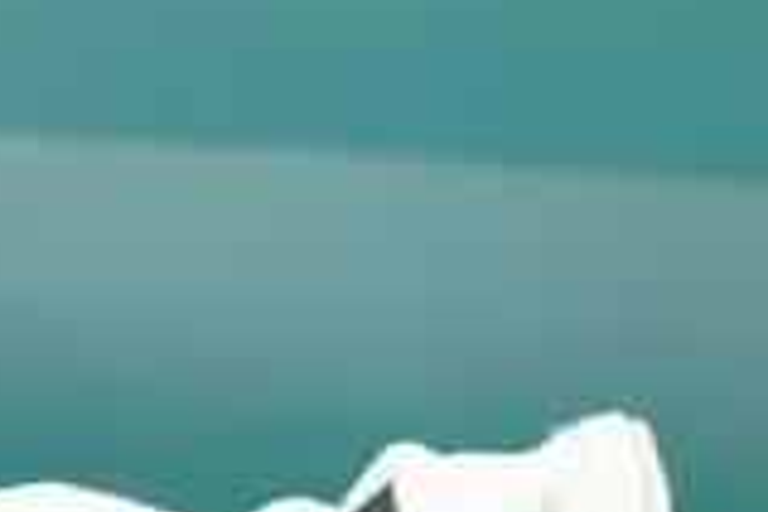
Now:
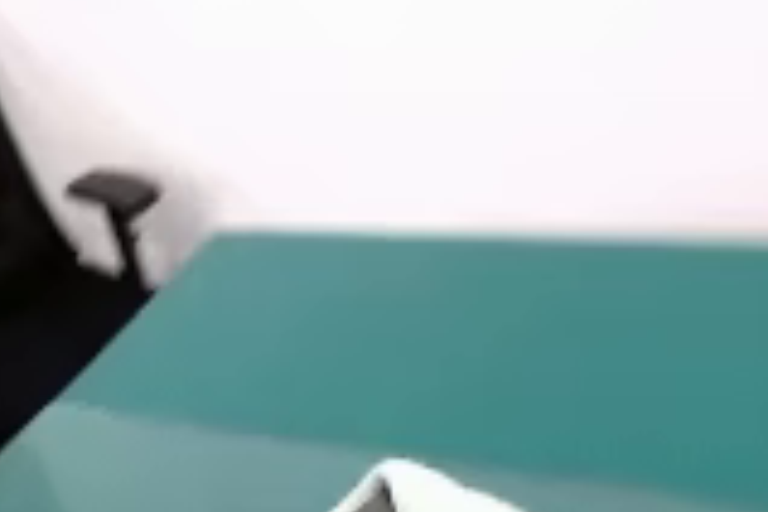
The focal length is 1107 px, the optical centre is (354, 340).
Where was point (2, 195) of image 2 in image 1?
out of view
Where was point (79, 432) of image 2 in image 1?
out of view
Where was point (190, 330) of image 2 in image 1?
out of view
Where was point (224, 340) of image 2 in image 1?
out of view
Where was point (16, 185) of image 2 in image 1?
out of view
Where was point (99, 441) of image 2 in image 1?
out of view
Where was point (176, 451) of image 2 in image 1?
out of view
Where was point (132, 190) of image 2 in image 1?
out of view
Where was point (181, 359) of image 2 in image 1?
out of view
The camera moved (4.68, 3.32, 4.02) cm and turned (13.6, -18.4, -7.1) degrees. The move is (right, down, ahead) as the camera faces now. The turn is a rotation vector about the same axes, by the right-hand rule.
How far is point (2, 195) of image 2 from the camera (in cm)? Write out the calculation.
Match in image 1: out of view, so can't triangulate
Depth by eye ≈ 234.2 cm
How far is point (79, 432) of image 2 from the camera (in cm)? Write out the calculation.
Match in image 1: out of view, so can't triangulate
Depth by eye ≈ 105.1 cm
